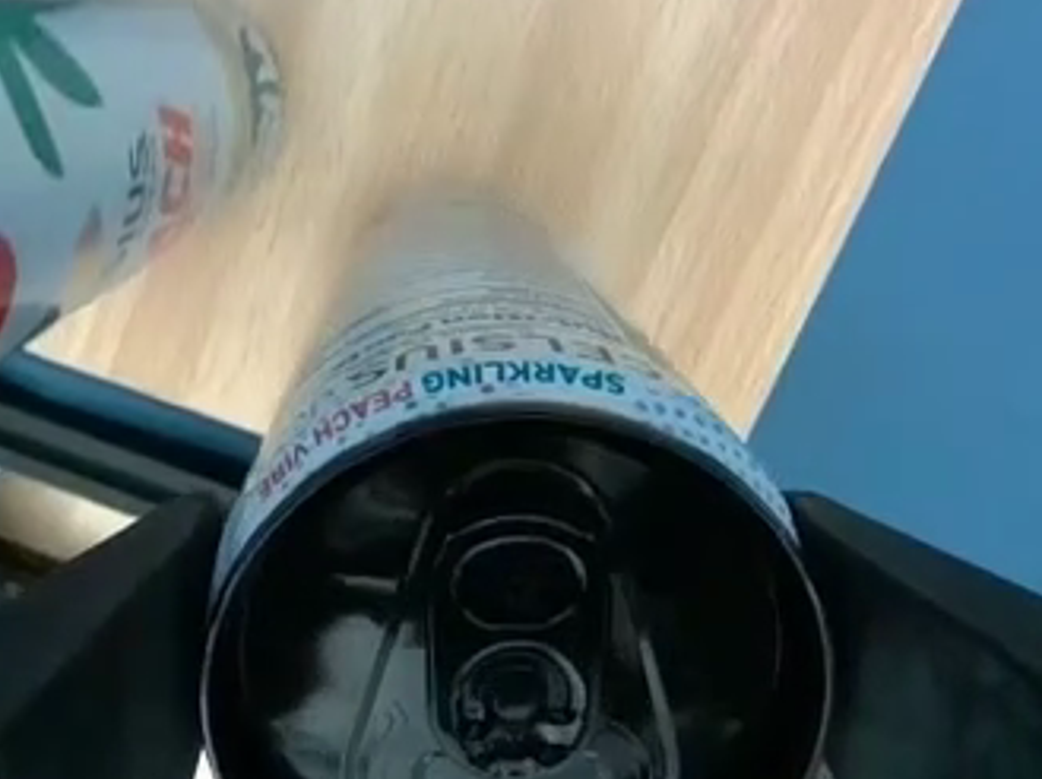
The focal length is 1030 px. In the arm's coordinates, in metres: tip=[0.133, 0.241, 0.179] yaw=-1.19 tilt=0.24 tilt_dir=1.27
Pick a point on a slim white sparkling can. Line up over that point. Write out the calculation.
Slim white sparkling can: pixel (521, 644)
Going straight down, the gripper lands at: (499, 548)
Gap right in the image: about 0.004 m
Gap up in the image: about 0.000 m
Image right, in the arm's axes = (cos(yaw), sin(yaw)) = (cos(-1.19), sin(-1.19)) = (0.372, -0.928)
Image up, in the arm's axes = (-sin(yaw), cos(yaw)) = (0.928, 0.372)
Move = gap right * image right + gap up * image up = 0.004 * (0.372, -0.928) + 0.000 * (0.928, 0.372) = (0.001, -0.004) m
Goal = tip + move = (0.133, 0.241) + (0.001, -0.004) = (0.134, 0.237) m
Distance to move = sqrt(0.001^2 + (-0.004)^2) = 0.004 m
Already lined up (within 0.02 m)? 0.004 < 0.02, so yes
